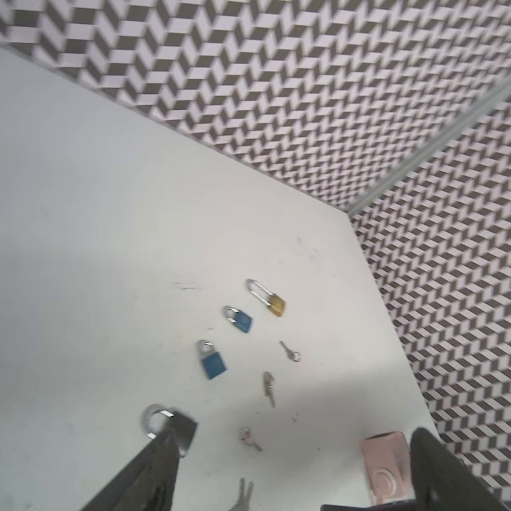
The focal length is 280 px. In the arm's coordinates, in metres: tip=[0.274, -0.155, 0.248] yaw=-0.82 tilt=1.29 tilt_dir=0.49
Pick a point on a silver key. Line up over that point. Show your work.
Silver key: at (245, 433)
Spot straight below the gripper: (89, 510)
Offset right in the picture: about 0.138 m
Offset up in the picture: about 0.075 m
Picture right, in the arm's axes = (cos(yaw), sin(yaw)) = (cos(-0.82), sin(-0.82)) = (0.682, -0.731)
Picture up, in the arm's axes = (-sin(yaw), cos(yaw)) = (0.731, 0.682)
Move = offset right * picture right + offset up * picture up = 0.138 * (0.682, -0.731) + 0.075 * (0.731, 0.682) = (0.149, -0.050) m
New position = tip + move = (0.274, -0.155) + (0.149, -0.050) = (0.423, -0.205) m
Length of the move = sqrt(0.149^2 + (-0.050)^2) = 0.157 m
Lined up before the move (within 0.02 m)? 0.157 >= 0.02, so no
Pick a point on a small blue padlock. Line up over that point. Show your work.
Small blue padlock: at (239, 318)
Spot straight below the gripper: (89, 510)
Offset right in the picture: about 0.104 m
Offset up in the picture: about 0.205 m
Picture right, in the arm's axes = (cos(yaw), sin(yaw)) = (cos(-0.82), sin(-0.82)) = (0.682, -0.731)
Picture up, in the arm's axes = (-sin(yaw), cos(yaw)) = (0.731, 0.682)
Move = offset right * picture right + offset up * picture up = 0.104 * (0.682, -0.731) + 0.205 * (0.731, 0.682) = (0.221, 0.064) m
New position = tip + move = (0.274, -0.155) + (0.221, 0.064) = (0.495, -0.091) m
Length of the move = sqrt(0.221^2 + 0.064^2) = 0.230 m
Lined up before the move (within 0.02 m)? 0.230 >= 0.02, so no
